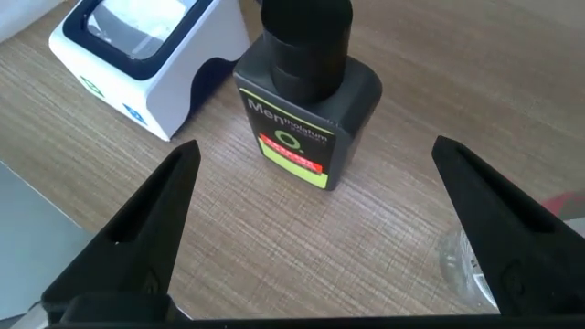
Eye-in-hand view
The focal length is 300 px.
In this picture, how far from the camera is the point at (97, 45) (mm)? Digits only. 192
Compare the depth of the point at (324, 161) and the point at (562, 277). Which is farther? point at (324, 161)
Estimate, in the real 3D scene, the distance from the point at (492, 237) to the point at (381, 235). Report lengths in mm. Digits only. 123
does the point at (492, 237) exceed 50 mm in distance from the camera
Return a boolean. True
